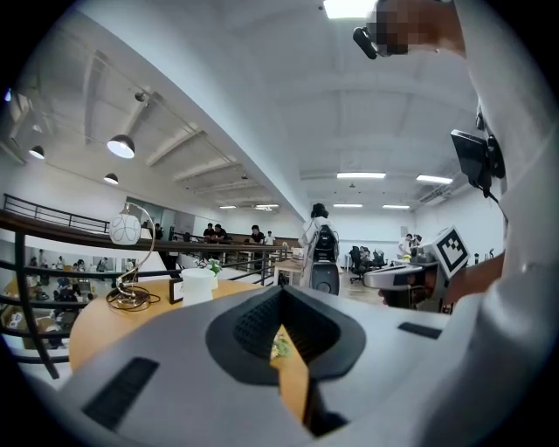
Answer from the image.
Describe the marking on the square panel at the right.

It has a black-and-white blocky pattern, like a fiducial marker.

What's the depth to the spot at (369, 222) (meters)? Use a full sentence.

Relative to the camera, the spot at (369, 222) sits at a depth of 5.20 metres.

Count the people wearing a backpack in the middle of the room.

One person

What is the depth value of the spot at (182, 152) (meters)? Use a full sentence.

From the lens, the spot at (182, 152) is about 3.27 metres away.

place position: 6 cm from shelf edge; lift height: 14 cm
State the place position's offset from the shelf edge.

6 cm

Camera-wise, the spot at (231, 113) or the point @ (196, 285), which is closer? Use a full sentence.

Measured from the camera, the closer of the spot at (231, 113) and the point @ (196, 285) is the point @ (196, 285).

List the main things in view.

A round wooden table with a lamp and a white container, dark railings, ceiling lights, several people, and parts of a gripper are in view.

